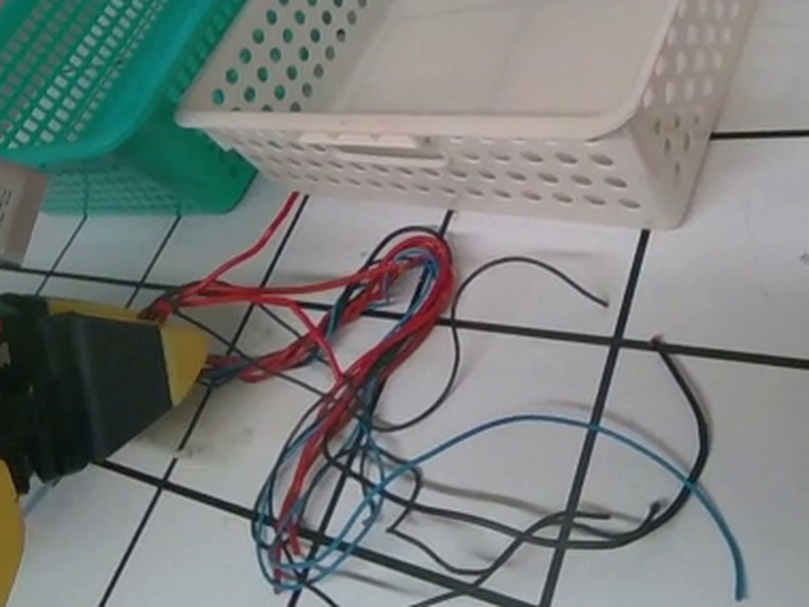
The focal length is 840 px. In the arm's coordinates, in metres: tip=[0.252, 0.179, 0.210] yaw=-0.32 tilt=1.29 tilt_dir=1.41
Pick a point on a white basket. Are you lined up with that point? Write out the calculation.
White basket: at (499, 24)
Where the gripper would land, going straight down: below the picture
Error right in the picture ≈ -0.047 m
Error up in the picture ≈ 0.358 m
Picture right, in the arm's axes = (cos(yaw), sin(yaw)) = (cos(-0.32), sin(-0.32)) = (0.949, -0.315)
Picture up, in the arm's axes = (-sin(yaw), cos(yaw)) = (0.315, 0.949)
Move = error right × picture right + error up × picture up = -0.047 × (0.949, -0.315) + 0.358 × (0.315, 0.949) = (0.068, 0.355) m
Target = tip + move = (0.252, 0.179) + (0.068, 0.355) = (0.320, 0.534) m
Length of the move = √(0.068² + 0.355²) = 0.361 m
Lined up (within 0.02 m)? 0.361 ≥ 0.02, so no
